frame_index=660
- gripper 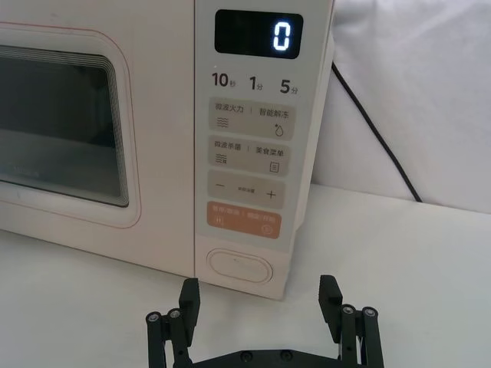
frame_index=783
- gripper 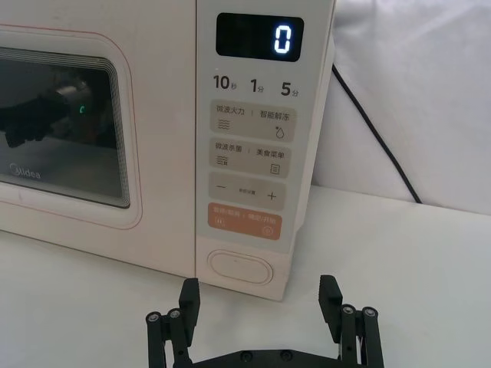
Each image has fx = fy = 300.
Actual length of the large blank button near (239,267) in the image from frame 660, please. 55 millimetres
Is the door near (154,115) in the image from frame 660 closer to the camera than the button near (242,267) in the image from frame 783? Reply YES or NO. YES
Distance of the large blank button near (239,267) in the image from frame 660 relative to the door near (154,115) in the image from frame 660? 137 millimetres
